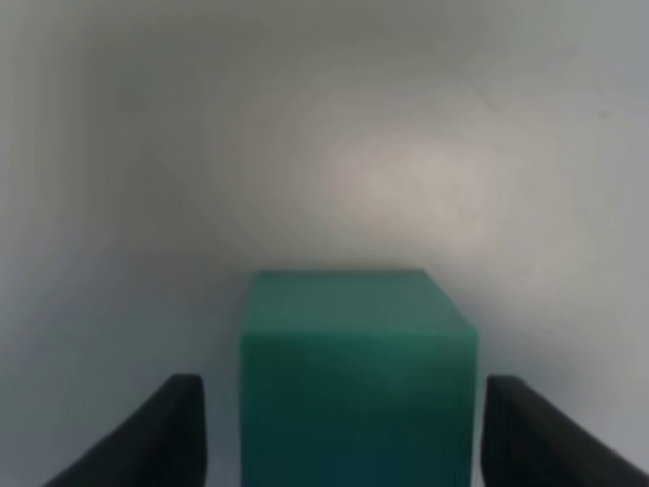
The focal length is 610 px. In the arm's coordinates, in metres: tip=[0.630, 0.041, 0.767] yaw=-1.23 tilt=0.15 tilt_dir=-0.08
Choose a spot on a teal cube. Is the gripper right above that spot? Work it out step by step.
Teal cube: pixel (357, 375)
Spot straight below the gripper: (347, 397)
Error right in the picture ≈ 0.000 m
Error up in the picture ≈ 0.012 m
Picture right, in the arm's axes = (cos(yaw), sin(yaw)) = (cos(-1.23), sin(-1.23)) = (0.334, -0.942)
Picture up, in the arm's axes = (-sin(yaw), cos(yaw)) = (0.942, 0.334)
Move = error right × picture right + error up × picture up = 0.000 × (0.334, -0.942) + 0.012 × (0.942, 0.334) = (0.011, 0.004) m
Goal = tip + move = (0.630, 0.041) + (0.011, 0.004) = (0.641, 0.045) m
Length of the move = √(0.011² + 0.004²) = 0.012 m
Lined up (within 0.02 m)? 0.012 < 0.02, so yes
